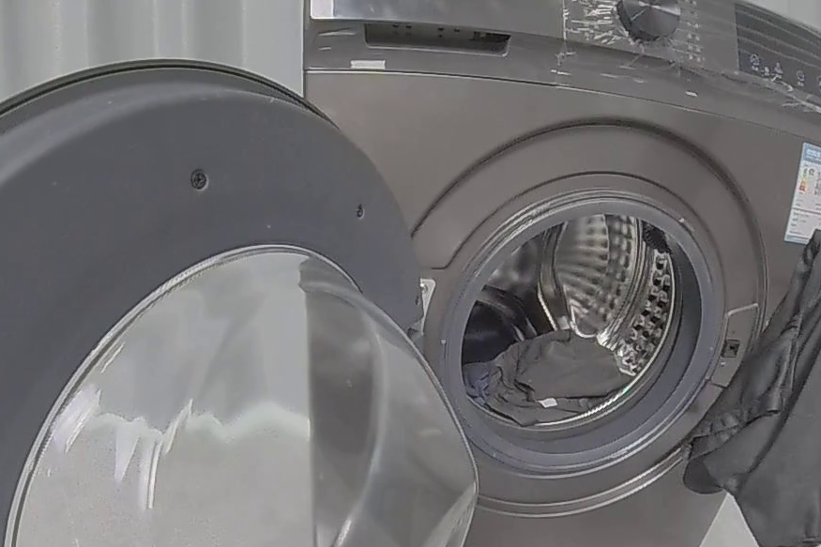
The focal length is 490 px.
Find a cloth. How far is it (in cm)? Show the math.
Pixel: (551, 375)
Opposite edges: (531, 338), (557, 416)
Apparent size = √((557 − 531)² + (416 − 338)²) = 82 px
Actual size ≈ 11.0 cm
Distance from the camera = focal length × actual size ÷ apparent size = 490 × 11.0 ÷ 82 = 65.7 cm
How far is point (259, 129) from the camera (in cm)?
20.3
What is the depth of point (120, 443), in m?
0.17
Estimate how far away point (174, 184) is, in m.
0.17
